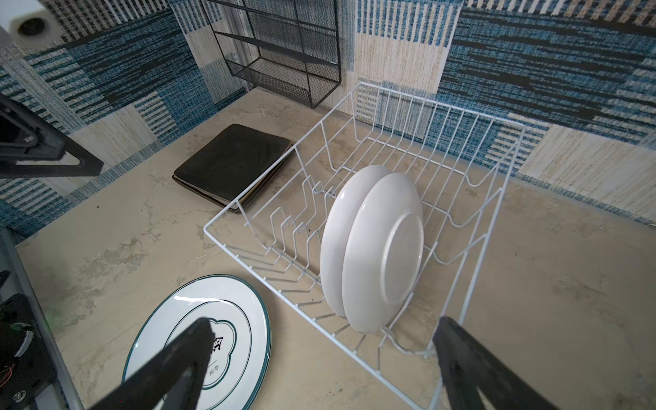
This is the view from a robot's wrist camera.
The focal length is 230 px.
Question: I'd like the distance from the camera to the round white plate at (386, 238).
A) 185 mm
B) 131 mm
C) 262 mm
D) 370 mm
Answer: C

Question: Estimate how far the round white plate at (386, 238) sits to the left or right of the gripper tips.
A) 73 mm to the left
B) 73 mm to the right
Answer: B

